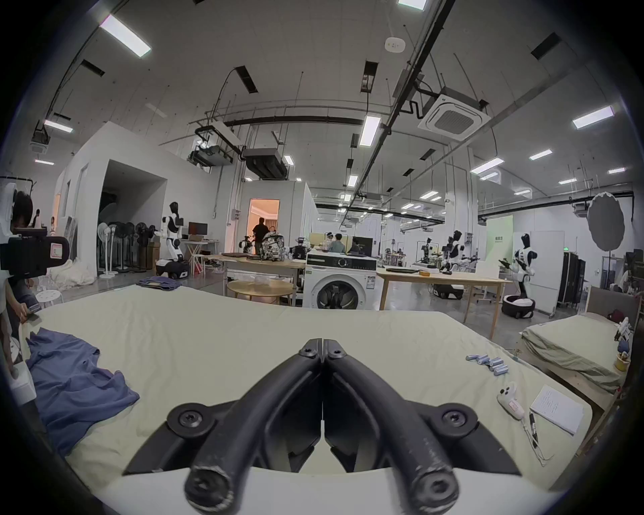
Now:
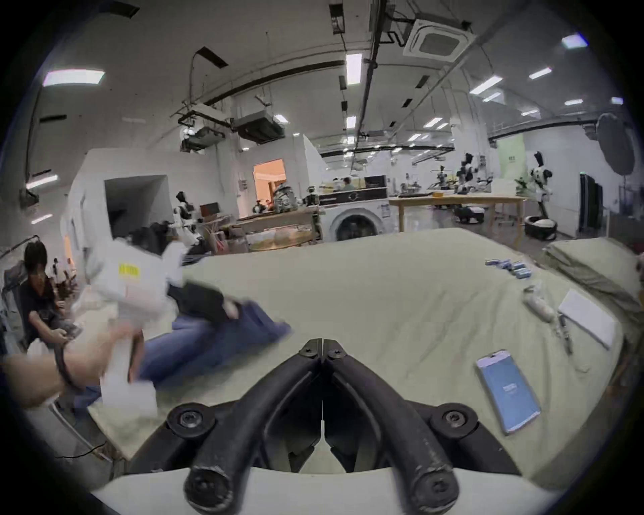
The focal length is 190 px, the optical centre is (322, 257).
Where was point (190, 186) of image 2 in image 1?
[185, 199]
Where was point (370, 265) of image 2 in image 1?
[353, 347]
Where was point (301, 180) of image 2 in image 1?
[292, 226]
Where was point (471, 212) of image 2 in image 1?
[451, 288]
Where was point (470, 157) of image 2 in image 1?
[458, 234]
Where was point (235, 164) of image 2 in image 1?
[234, 191]
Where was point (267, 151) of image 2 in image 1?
[268, 188]
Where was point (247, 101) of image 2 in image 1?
[263, 134]
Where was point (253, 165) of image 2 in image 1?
[251, 198]
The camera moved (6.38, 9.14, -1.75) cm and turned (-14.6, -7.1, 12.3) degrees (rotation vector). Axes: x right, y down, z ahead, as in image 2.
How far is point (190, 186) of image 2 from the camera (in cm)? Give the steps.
Same point in image 1: (185, 199)
Lens distortion: too large to triangulate
Depth ≈ 447.3 cm
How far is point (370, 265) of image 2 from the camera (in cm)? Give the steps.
Same point in image 1: (353, 347)
Lens distortion: too large to triangulate
Depth ≈ 69.3 cm
